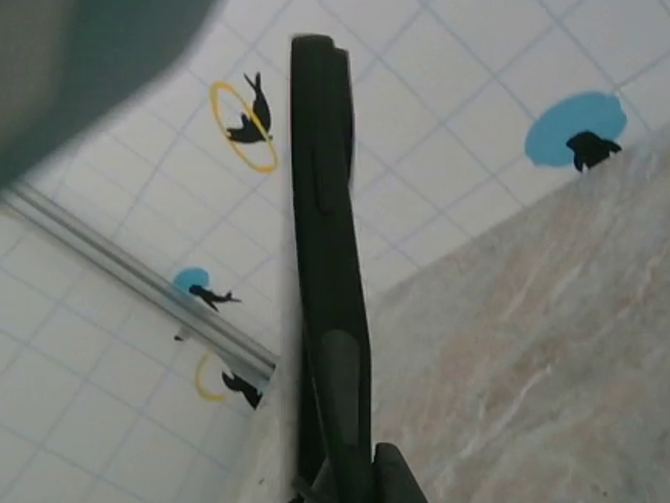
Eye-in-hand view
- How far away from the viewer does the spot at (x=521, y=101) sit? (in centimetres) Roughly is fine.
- around 50 cm
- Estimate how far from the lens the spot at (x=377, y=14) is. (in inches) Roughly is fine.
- around 19 in
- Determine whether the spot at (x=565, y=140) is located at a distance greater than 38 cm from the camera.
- yes
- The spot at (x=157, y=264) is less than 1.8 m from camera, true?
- yes
